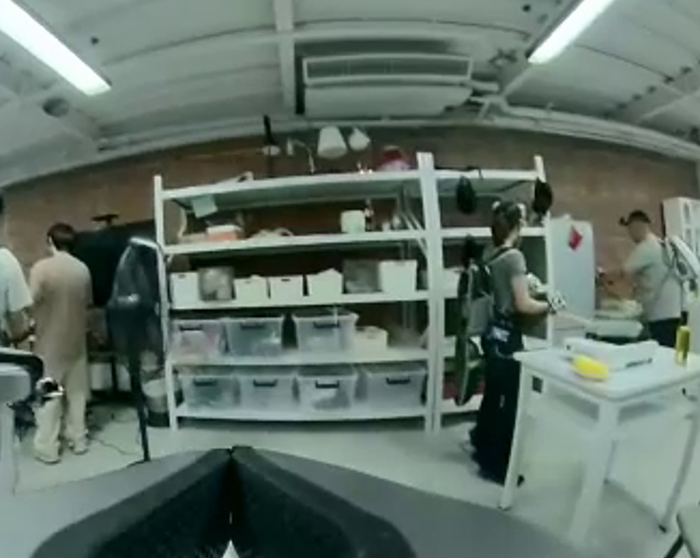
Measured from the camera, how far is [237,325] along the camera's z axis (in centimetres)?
209.2

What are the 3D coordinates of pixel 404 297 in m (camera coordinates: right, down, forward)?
(0.387, 0.126, 2.395)

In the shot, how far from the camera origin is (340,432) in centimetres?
230.3

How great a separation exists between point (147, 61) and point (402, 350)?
2.808 m

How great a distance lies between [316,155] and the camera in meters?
2.506

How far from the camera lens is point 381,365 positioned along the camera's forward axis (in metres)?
2.413

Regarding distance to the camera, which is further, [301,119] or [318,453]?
[301,119]

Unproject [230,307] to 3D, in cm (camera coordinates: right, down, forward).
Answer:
(-88.3, 21.9, 232.7)

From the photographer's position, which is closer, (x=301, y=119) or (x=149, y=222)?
(x=149, y=222)

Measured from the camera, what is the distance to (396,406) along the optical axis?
2391 millimetres

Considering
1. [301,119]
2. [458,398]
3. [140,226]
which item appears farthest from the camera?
[301,119]

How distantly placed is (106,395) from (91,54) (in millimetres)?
3068

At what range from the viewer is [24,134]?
209.0 centimetres

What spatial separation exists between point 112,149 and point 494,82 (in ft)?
12.037

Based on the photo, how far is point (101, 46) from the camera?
153.2cm

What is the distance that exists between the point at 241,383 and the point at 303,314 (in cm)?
67.7

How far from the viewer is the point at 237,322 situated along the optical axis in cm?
208.8

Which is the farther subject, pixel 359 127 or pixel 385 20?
pixel 359 127

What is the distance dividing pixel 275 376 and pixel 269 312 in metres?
0.502

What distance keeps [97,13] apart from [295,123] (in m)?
1.836

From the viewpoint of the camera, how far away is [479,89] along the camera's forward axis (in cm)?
277.1

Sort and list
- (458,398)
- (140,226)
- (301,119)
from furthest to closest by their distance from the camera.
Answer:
(301,119)
(140,226)
(458,398)

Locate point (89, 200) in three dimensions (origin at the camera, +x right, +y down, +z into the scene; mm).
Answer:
(-2585, -879, 2556)
